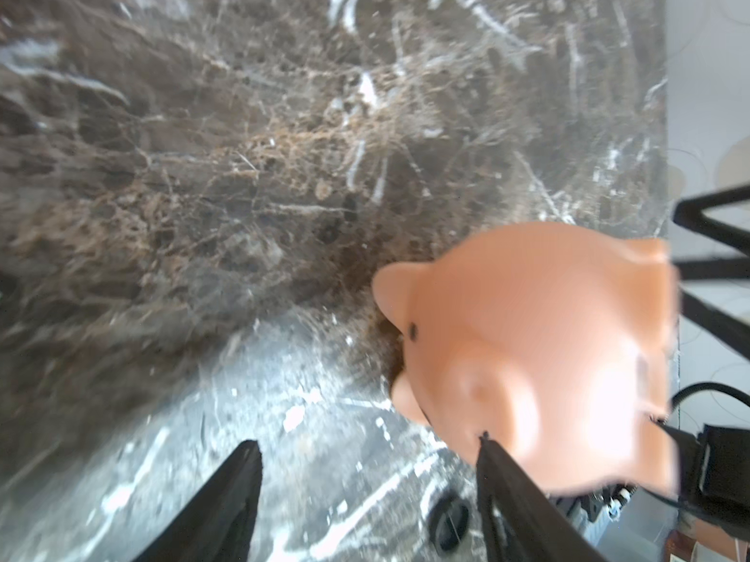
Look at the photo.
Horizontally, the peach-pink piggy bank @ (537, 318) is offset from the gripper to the right.
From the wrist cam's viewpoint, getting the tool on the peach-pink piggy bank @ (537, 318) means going up.
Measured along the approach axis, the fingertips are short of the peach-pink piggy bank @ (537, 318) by 1 in.
